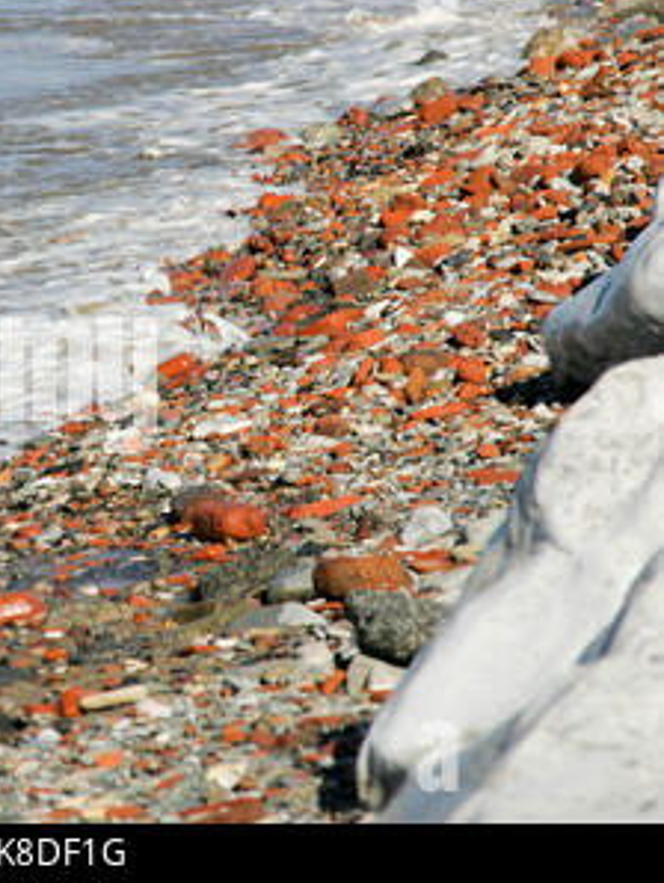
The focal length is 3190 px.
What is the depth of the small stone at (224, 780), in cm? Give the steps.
Edge pixels: (205, 777), (245, 777)
True span ≈ 8.6 cm
Apparent span = 245 - 205 = 40 px
Distance = focal length * true span / apparent span = 3190 * 8.6 / 40 = 685.9 cm
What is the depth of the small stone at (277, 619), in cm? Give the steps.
Edge pixels: (227, 625), (326, 619)
True span ≈ 25.9 cm
Apparent span = sqrt((326 - 227)^2 + (625 - 619)^2) = 99 px
Distance = focal length * true span / apparent span = 3190 * 25.9 / 99 = 834.6 cm
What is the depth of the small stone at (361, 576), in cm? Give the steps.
Edge pixels: (312, 581), (408, 570)
True span ≈ 25.3 cm
Apparent span = sqrt((408 - 312)^2 + (581 - 570)^2) = 97 px
Distance = focal length * true span / apparent span = 3190 * 25.3 / 97 = 832.0 cm
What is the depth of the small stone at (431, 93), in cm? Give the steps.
Edge pixels: (412, 101), (448, 81)
True span ≈ 26.3 cm
Apparent span = sqrt((448 - 412)^2 + (101 - 81)^2) = 41 px
Distance = focal length * true span / apparent span = 3190 * 26.3 / 41 = 2046.3 cm
